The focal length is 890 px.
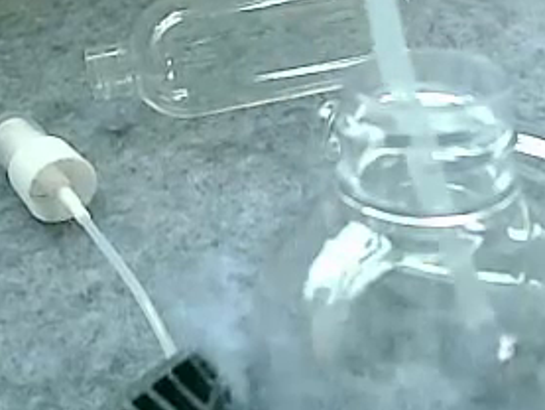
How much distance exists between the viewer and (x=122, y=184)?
11.58 inches

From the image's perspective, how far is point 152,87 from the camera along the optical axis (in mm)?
310

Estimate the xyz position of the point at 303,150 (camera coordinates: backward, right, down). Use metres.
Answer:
(-0.300, 0.011, -0.018)

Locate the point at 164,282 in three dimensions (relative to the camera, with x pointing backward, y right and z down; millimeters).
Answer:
(-263, -32, 23)

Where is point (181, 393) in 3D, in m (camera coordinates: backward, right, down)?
(-0.120, -0.012, 0.025)

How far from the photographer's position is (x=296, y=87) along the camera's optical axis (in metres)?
0.32

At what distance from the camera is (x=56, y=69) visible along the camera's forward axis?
0.34m

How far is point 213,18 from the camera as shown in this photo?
29.7 cm

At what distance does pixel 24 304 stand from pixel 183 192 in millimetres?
62

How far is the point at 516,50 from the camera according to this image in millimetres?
331

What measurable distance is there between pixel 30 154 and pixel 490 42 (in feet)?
0.57

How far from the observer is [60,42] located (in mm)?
355

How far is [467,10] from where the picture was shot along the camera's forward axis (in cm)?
35.1

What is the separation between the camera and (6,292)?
264mm
